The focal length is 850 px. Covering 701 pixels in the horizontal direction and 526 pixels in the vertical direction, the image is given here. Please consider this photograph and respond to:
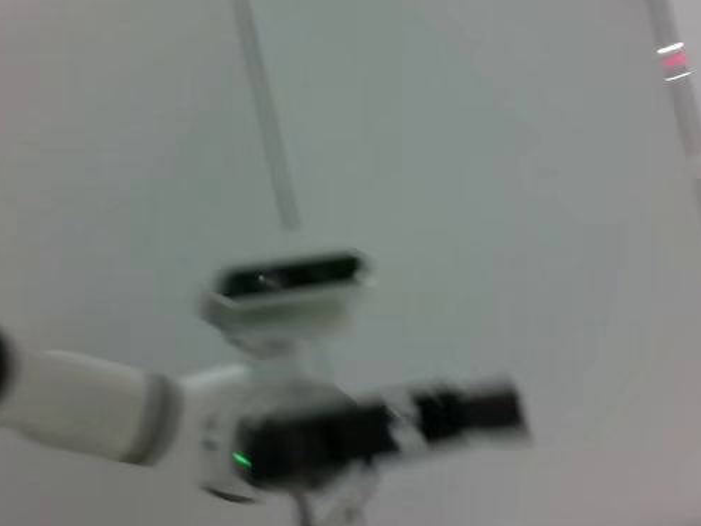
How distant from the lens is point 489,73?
822mm

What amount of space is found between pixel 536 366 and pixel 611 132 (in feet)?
0.769

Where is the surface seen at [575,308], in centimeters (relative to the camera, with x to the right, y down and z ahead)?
(21.1, 4.2, 81.8)

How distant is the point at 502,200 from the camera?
2.676 ft

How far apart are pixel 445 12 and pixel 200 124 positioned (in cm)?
25.7

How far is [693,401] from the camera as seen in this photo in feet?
2.707

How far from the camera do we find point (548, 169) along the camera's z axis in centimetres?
82.2

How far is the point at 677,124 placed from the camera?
836 mm

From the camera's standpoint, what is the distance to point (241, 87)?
0.796 meters

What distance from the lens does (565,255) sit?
819mm

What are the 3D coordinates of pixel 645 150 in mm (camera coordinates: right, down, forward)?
(281, -107, 833)

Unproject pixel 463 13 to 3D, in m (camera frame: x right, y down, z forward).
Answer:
(0.108, -0.238, 0.822)

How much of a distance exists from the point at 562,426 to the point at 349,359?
0.684 feet

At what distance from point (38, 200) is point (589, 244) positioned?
0.512m

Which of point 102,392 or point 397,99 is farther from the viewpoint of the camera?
point 397,99

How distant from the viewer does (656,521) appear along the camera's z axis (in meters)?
0.813

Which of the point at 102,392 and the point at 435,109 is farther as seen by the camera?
the point at 435,109

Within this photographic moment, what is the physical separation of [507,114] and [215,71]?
0.914ft

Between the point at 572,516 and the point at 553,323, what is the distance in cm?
17.6

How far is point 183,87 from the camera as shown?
79.1 cm
